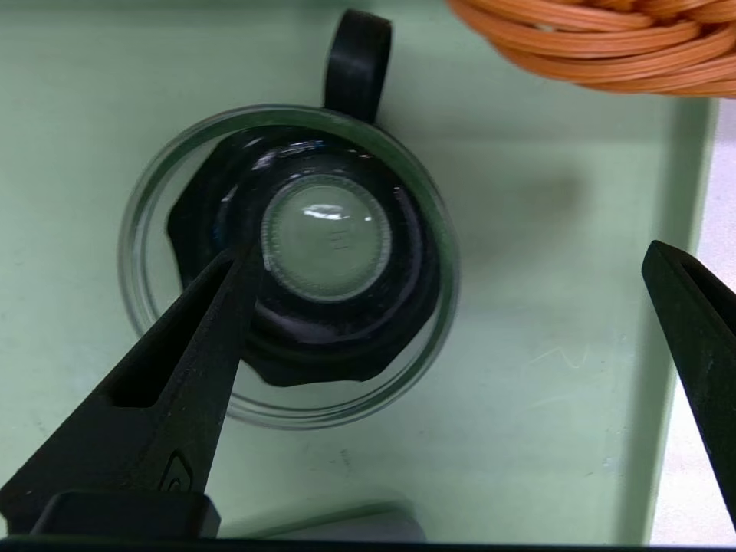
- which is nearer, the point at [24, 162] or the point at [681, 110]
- The point at [681, 110].
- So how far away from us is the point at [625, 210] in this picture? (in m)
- 0.148 metres.
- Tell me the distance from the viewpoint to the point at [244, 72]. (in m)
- 0.150 metres.
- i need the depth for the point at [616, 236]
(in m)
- 0.150 metres.
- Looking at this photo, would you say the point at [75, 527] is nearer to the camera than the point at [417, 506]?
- Yes.
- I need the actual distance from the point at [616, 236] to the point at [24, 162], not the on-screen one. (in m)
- 0.188 metres.
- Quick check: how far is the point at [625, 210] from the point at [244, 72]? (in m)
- 0.122 metres.
